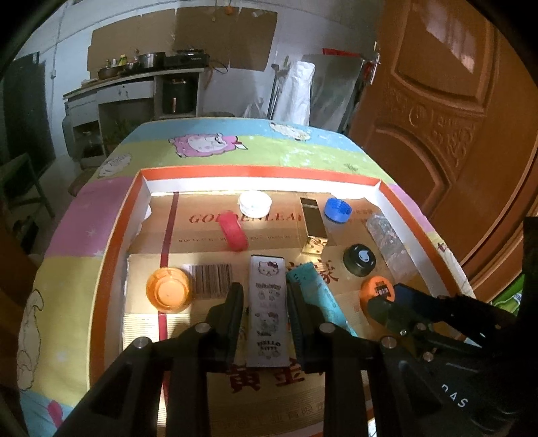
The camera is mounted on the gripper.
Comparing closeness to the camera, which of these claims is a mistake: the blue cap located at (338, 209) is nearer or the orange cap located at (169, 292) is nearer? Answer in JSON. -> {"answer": "the blue cap is nearer"}
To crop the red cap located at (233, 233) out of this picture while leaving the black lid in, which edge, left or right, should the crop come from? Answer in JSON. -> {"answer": "left"}
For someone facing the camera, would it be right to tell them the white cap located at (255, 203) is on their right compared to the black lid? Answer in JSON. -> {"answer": "yes"}
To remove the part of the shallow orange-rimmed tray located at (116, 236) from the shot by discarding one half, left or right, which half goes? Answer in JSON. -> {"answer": "left"}
